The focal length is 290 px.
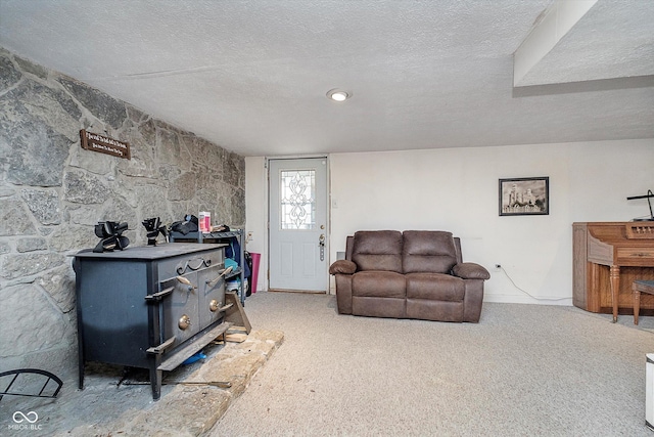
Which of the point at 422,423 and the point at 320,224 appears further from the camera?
the point at 320,224

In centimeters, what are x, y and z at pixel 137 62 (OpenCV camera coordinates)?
(-114, -93, 173)

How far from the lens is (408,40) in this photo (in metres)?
1.51

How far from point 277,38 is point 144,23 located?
24.6 inches

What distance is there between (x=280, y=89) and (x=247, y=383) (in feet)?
6.61

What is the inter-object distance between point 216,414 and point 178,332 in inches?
20.8

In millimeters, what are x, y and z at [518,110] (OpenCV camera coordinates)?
(1662, -940, 2508)

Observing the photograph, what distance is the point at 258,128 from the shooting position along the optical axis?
3.00 meters

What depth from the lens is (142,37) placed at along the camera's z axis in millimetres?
1486

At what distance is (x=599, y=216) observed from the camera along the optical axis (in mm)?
3545

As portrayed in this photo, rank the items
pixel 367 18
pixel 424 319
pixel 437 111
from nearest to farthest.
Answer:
1. pixel 367 18
2. pixel 437 111
3. pixel 424 319

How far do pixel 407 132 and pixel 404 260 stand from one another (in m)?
1.51

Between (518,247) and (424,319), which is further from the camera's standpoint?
(518,247)

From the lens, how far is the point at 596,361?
2.15 meters

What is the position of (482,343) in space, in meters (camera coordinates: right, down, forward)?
(1.34, 1.07, 2.49)

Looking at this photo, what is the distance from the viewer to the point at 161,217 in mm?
2740

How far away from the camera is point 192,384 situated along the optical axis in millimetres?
1769

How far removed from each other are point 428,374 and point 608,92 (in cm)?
247

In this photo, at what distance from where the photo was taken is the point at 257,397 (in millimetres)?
1743

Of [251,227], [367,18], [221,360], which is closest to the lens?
[367,18]

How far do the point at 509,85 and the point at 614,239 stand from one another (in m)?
2.44

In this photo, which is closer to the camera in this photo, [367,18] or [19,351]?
[367,18]

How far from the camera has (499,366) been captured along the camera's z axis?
2088 mm
